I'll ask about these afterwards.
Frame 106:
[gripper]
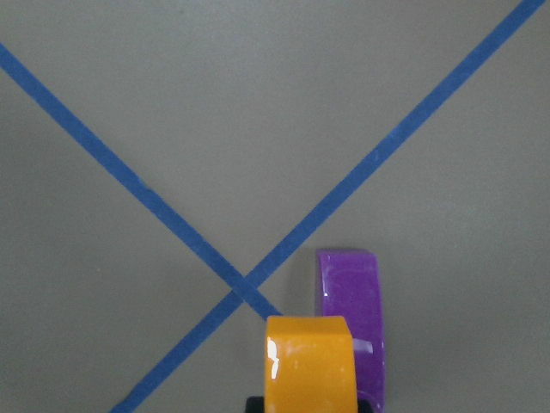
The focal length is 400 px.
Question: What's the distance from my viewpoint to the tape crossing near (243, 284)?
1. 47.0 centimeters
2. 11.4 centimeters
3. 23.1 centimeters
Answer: 3.

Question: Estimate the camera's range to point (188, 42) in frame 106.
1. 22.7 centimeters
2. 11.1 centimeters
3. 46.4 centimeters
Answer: 1.

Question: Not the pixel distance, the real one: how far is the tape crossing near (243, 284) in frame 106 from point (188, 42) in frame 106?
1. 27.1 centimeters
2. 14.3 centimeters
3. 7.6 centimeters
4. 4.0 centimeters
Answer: 2.

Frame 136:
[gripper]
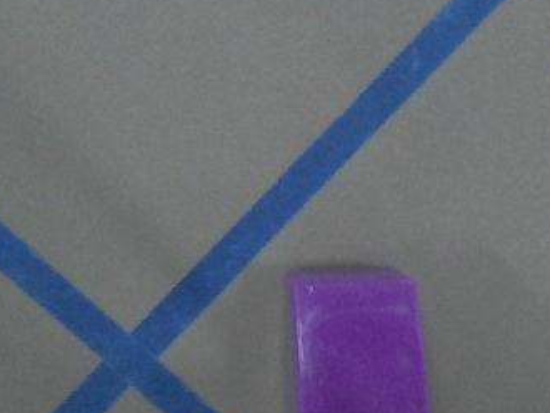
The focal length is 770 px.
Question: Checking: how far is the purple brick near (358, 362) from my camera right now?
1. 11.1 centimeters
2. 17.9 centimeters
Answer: 2.

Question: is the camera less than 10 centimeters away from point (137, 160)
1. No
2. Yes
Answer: 1.

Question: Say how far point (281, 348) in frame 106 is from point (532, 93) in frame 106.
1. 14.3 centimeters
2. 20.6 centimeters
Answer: 2.

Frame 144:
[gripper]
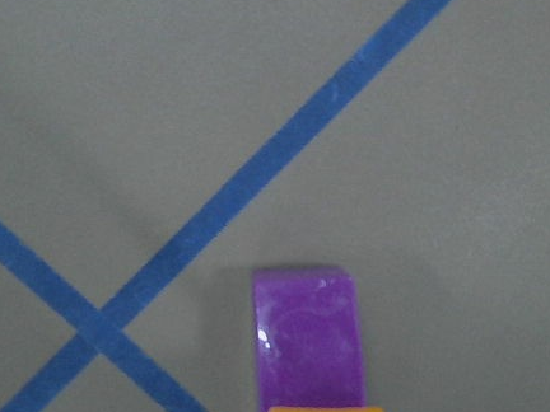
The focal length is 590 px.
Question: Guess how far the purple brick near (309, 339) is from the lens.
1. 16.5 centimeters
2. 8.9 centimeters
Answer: 1.

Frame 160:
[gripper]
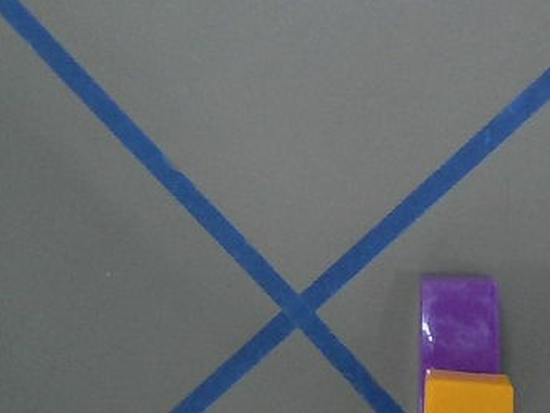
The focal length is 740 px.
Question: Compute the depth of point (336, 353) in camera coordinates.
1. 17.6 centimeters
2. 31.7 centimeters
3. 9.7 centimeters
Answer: 2.

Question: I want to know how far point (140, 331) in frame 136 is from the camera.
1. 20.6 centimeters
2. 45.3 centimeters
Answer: 1.

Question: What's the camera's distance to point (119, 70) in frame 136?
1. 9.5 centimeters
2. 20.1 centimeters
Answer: 2.

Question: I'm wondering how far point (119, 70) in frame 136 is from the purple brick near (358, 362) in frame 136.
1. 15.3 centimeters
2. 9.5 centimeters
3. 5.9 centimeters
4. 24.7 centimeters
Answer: 2.

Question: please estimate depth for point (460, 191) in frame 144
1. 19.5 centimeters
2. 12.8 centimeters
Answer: 1.

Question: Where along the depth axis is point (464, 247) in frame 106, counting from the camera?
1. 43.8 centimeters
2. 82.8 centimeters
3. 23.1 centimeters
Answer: 3.

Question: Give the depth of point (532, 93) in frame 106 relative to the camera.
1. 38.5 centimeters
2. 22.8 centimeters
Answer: 2.

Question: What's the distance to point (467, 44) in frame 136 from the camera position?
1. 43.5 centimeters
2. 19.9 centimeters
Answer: 2.

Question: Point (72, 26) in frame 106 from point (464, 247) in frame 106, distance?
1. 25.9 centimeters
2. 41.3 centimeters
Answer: 1.

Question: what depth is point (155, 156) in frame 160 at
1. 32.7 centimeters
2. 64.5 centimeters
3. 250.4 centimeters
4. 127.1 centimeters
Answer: 1.

